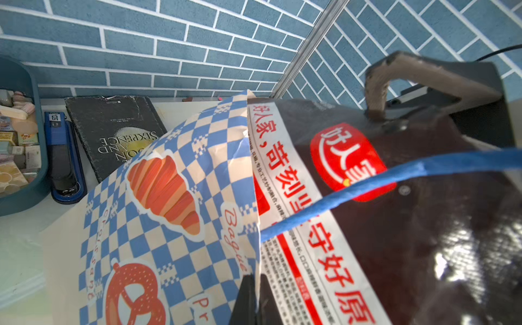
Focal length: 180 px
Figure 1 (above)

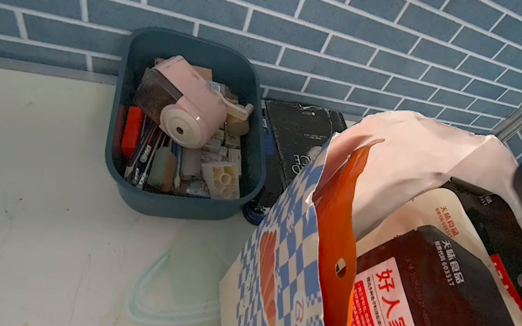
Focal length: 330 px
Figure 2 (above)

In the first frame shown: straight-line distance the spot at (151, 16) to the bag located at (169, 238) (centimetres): 41.3
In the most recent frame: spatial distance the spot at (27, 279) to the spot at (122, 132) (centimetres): 16.1
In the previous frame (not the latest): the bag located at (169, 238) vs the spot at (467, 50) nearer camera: bag located at (169, 238)
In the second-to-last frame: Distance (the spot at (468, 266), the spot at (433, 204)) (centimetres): 2.3
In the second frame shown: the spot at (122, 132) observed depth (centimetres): 42.7
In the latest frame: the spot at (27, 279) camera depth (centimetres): 36.0
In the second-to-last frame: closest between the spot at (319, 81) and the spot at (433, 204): spot at (433, 204)
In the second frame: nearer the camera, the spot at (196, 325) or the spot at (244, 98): spot at (196, 325)
